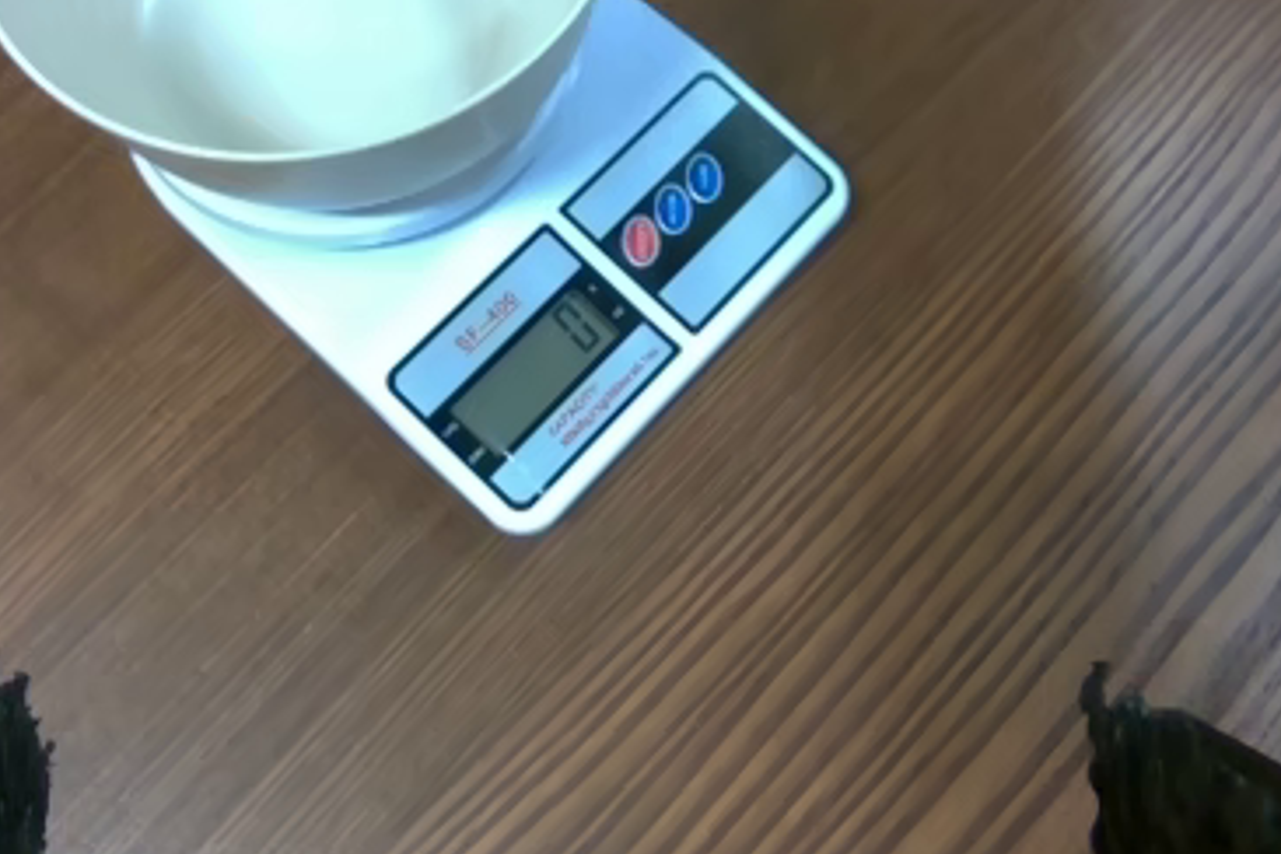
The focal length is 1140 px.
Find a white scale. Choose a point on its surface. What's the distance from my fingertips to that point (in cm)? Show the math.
Where the fingertips would meet: pixel (582, 757), depth ≈ 9.5 cm
White scale: pixel (516, 302), depth ≈ 33.1 cm
Forward = object depth − fingertip depth = 33.1 − 9.5 = 23.6 cm
Right of the fingertips ≈ -2.2 cm
Down from the fingertips ≈ -4.9 cm
Straight-line distance = √(forward² + right² + down²) = √(23.6² + (-2.2)² + (-4.9)²) = 24.2 cm
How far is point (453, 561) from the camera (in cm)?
32.9
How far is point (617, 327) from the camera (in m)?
0.332
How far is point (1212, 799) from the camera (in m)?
0.083
